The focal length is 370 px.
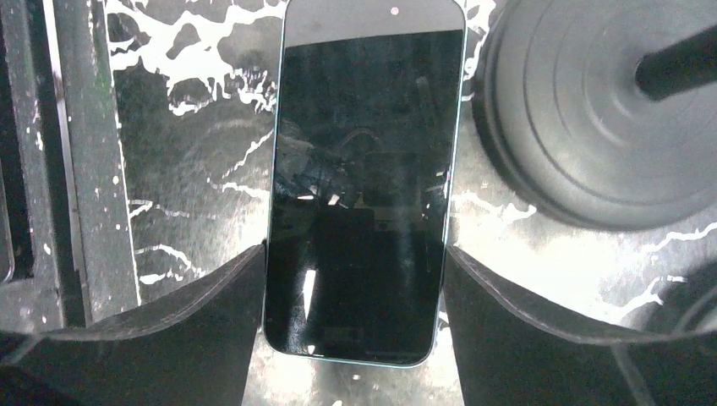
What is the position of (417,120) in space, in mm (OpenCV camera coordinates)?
(22, -33, 138)

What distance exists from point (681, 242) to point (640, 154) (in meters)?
0.05

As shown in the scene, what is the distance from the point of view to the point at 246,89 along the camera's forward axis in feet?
0.49

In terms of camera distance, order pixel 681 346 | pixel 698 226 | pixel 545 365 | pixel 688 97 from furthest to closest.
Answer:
pixel 698 226 > pixel 688 97 > pixel 545 365 > pixel 681 346

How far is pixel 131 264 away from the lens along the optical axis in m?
0.16

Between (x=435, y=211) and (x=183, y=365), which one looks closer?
(x=183, y=365)

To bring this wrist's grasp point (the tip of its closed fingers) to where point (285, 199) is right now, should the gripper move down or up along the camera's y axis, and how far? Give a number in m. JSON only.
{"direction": "up", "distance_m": 0.023}

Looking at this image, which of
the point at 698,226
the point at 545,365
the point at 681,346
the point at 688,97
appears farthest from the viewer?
the point at 698,226

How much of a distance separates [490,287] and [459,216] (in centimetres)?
5.6

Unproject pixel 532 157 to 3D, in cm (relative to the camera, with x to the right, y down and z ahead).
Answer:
(6.4, -1.8, 13.5)

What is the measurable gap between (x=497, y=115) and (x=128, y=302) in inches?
6.89

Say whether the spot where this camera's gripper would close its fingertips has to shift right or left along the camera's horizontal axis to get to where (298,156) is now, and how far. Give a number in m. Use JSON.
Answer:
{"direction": "left", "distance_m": 0.022}

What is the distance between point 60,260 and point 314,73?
0.14m

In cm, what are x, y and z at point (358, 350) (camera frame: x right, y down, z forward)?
(0.0, 5.5, 14.1)

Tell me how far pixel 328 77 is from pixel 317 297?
0.09m

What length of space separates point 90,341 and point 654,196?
0.17 metres

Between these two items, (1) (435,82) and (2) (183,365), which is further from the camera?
(1) (435,82)

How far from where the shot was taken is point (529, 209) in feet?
0.50

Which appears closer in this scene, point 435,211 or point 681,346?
point 681,346

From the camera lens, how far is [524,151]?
135mm

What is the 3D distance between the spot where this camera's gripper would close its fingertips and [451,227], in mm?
42

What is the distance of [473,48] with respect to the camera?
0.15 m

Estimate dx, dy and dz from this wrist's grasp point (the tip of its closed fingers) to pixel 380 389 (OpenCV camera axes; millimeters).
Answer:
(11, 59, 9)

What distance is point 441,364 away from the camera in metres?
0.16

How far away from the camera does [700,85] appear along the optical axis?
113mm

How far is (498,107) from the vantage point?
13.5 centimetres

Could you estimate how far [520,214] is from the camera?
5.99 inches
